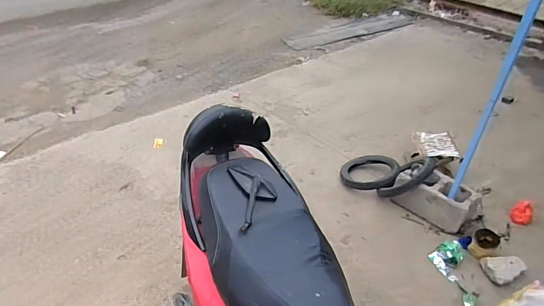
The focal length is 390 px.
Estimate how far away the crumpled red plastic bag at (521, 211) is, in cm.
154.6
